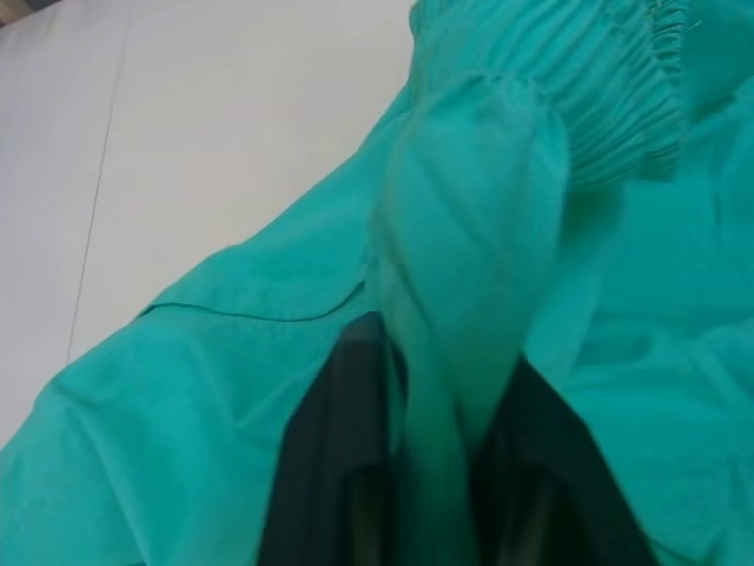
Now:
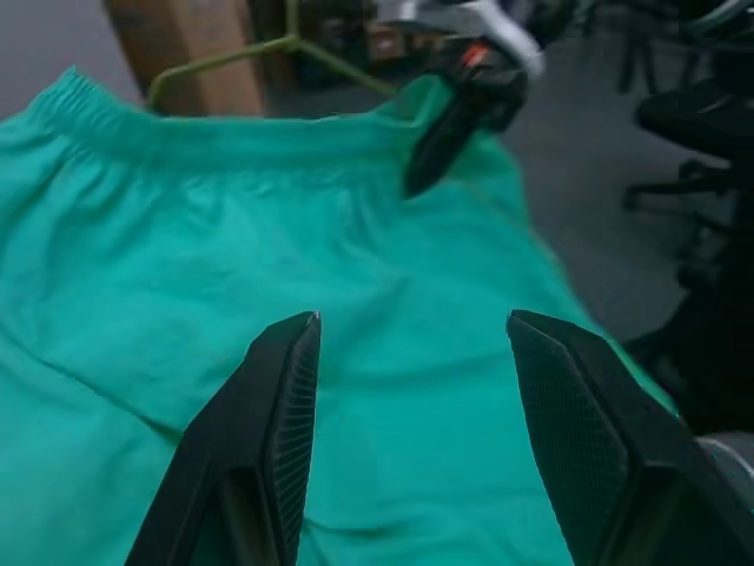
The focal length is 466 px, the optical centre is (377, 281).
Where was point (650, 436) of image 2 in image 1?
on the gripper
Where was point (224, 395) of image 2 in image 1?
on the gripper
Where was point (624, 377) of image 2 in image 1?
on the gripper
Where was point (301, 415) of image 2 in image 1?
on the gripper
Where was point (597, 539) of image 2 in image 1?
on the gripper
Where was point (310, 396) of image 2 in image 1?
on the gripper
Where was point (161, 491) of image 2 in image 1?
on the gripper
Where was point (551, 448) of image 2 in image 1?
on the gripper
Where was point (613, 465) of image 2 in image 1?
on the gripper
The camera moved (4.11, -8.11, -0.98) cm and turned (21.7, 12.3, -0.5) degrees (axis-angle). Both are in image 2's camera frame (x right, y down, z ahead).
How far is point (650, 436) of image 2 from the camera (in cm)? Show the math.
In image 1: it moves with the camera, so can't triangulate
Depth ≈ 6.2 cm
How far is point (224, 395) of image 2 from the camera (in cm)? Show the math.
In image 1: it moves with the camera, so can't triangulate
Depth ≈ 7.2 cm
